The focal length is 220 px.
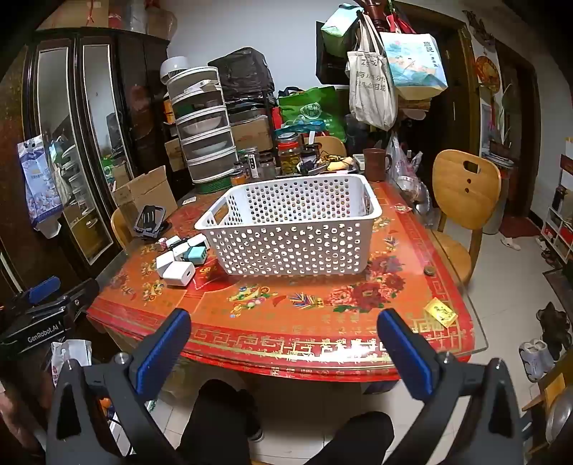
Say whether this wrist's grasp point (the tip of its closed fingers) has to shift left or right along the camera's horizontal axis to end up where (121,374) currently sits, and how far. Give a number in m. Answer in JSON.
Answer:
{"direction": "left", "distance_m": 0.059}

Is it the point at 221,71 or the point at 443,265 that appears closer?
the point at 443,265

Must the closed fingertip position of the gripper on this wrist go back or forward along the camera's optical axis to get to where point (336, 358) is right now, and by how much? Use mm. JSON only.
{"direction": "forward", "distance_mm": 132}

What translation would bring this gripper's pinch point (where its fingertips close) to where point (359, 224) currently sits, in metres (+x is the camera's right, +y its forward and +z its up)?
(0.107, 0.166, 0.067)

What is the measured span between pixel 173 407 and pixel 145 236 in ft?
3.115

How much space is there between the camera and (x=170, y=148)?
1.290 m

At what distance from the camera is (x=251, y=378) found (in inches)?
38.31

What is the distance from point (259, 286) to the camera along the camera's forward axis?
15.95 inches

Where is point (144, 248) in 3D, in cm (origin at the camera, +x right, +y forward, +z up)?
(-45.6, 62.7, -0.8)

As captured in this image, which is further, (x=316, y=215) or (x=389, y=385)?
(x=389, y=385)

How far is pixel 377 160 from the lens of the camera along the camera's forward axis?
705 millimetres

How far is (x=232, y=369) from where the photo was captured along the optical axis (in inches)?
11.28

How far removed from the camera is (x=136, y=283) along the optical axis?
478 millimetres

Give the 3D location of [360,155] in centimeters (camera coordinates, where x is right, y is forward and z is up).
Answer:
(37.8, 96.1, 44.1)

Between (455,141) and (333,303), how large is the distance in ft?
4.321

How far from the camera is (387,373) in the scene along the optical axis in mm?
234

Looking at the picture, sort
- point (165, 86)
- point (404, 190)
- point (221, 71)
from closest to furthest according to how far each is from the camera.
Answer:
point (404, 190) < point (221, 71) < point (165, 86)

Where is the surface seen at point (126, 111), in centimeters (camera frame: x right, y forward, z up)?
(-94.4, 89.2, 81.8)

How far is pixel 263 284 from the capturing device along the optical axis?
40.5cm

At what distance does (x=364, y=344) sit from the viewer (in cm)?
26.8

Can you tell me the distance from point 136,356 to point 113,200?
1.258 m

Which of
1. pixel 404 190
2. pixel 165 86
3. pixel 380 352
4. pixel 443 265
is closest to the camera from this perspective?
pixel 380 352

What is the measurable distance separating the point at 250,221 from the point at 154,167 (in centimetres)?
116.3

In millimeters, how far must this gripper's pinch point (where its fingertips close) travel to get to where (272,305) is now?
240

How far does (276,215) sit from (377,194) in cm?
35.2

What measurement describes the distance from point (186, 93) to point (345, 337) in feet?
3.299

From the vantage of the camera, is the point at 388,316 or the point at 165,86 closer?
the point at 388,316
